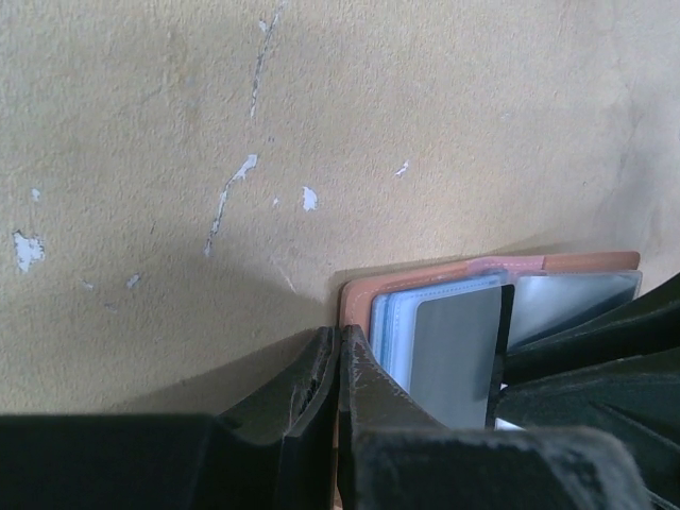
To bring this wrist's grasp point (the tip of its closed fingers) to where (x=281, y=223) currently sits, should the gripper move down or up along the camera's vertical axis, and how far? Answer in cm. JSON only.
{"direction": "up", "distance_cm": 3.6}

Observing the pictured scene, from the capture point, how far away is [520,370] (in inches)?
7.57

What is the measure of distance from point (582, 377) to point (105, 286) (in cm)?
15.9

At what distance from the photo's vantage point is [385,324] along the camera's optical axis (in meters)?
0.155

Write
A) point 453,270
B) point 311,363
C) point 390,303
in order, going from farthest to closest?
point 453,270, point 390,303, point 311,363

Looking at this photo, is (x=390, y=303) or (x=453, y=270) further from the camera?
(x=453, y=270)

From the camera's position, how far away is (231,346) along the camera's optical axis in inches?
5.32

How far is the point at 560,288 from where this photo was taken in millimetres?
197

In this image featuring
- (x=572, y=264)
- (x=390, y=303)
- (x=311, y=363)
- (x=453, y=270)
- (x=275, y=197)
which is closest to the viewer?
(x=311, y=363)

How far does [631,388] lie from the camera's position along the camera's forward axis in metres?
0.154

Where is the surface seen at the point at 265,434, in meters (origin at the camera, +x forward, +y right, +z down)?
(0.067, -0.011, 0.026)

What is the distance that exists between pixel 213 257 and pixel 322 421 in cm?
6.0

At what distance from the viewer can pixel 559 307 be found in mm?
199

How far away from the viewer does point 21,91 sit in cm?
9.8

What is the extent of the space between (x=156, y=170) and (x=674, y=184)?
0.983 ft

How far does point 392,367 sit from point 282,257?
0.056 m

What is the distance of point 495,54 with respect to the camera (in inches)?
6.59

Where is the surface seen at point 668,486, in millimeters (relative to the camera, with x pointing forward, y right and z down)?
(160, 122, 85)

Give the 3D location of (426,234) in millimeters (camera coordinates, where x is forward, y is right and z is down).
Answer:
(168, 32, -8)

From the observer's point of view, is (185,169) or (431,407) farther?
(431,407)

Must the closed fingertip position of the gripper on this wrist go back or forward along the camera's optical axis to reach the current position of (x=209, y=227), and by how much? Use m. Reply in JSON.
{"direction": "back", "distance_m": 0.024}

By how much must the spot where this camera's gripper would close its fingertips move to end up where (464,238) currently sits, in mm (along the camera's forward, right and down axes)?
(31, 49, -33)

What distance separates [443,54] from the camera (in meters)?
0.154

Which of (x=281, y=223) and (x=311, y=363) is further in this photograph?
(x=281, y=223)

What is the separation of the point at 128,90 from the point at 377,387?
0.286ft

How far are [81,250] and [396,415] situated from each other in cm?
8.2

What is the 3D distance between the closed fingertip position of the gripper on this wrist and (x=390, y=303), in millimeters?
20
